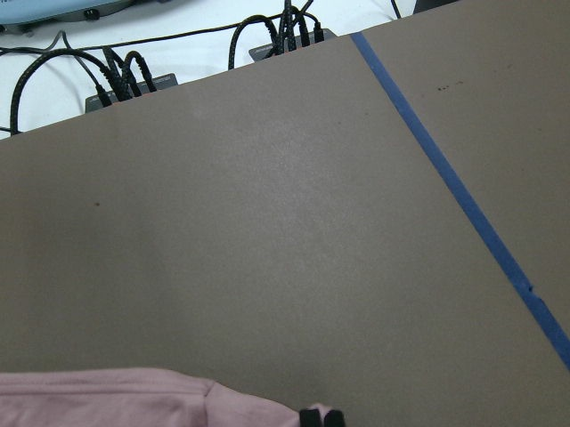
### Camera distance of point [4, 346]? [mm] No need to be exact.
216

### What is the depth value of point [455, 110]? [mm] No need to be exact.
287

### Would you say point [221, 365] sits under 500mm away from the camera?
yep

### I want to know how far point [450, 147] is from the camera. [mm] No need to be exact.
272

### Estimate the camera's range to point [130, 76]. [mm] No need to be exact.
356

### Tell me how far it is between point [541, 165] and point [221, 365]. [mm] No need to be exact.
232

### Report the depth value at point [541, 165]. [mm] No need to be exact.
265

